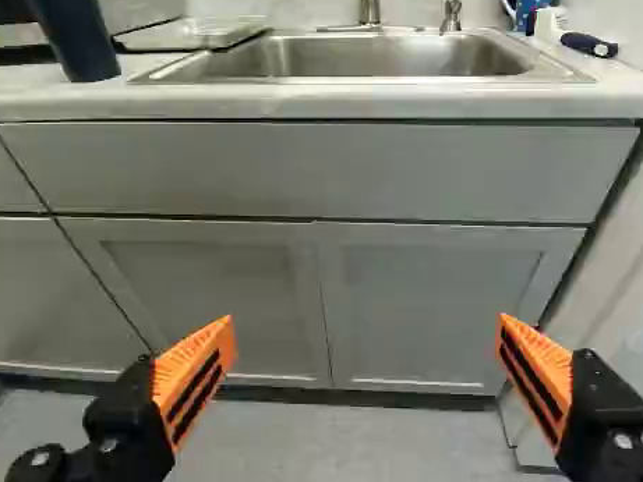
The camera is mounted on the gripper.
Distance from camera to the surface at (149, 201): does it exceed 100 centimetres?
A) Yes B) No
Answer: B)
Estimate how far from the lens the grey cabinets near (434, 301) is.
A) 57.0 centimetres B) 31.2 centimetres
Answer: A)
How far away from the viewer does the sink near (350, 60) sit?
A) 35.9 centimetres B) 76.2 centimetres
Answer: B)
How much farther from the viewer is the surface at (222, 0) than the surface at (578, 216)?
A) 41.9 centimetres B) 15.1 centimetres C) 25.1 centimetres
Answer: A)
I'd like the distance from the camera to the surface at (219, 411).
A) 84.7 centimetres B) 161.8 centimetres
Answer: A)
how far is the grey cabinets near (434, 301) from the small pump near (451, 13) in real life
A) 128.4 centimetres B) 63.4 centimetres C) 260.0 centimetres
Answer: B)
